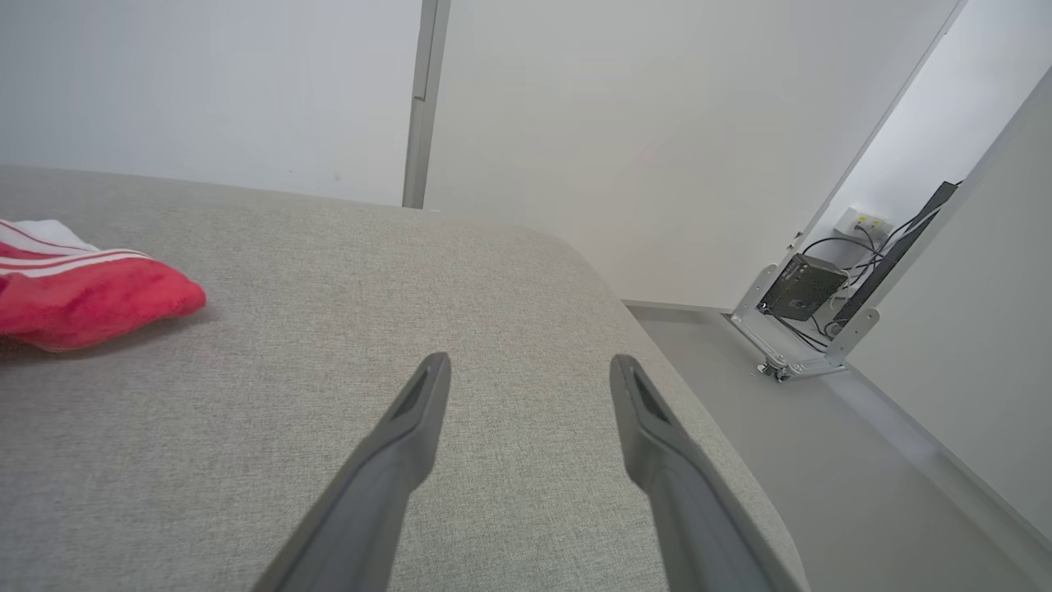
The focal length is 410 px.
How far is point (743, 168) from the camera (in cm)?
80.5
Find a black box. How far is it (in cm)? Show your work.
Position in the image: (812, 278)
Opposite edges: (784, 316), (825, 261)
Size in the image = √((825 - 784)² + (316 - 261)²) = 69 px
Real size ≈ 20.2 cm
Depth = focal length × real size / size in the image = 410 × 20.2 / 69 = 120.0 cm
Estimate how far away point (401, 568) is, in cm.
16.9
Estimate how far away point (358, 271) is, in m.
0.326
